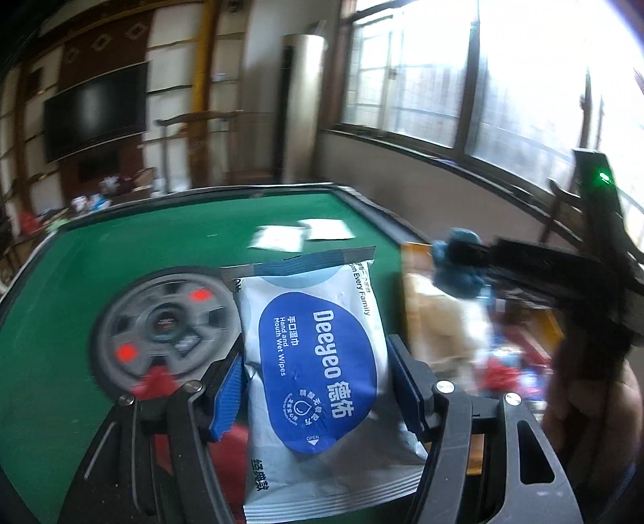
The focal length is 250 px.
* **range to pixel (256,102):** 1.88 metres
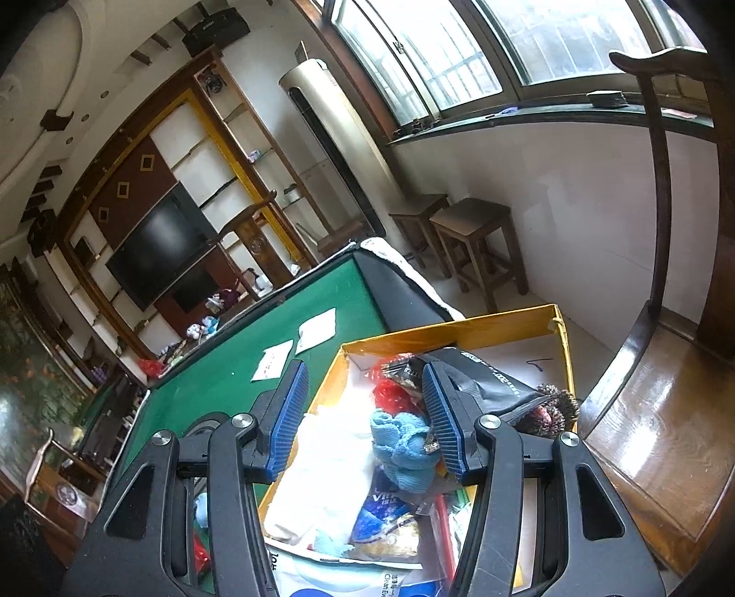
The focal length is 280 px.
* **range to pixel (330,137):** 1.81 metres
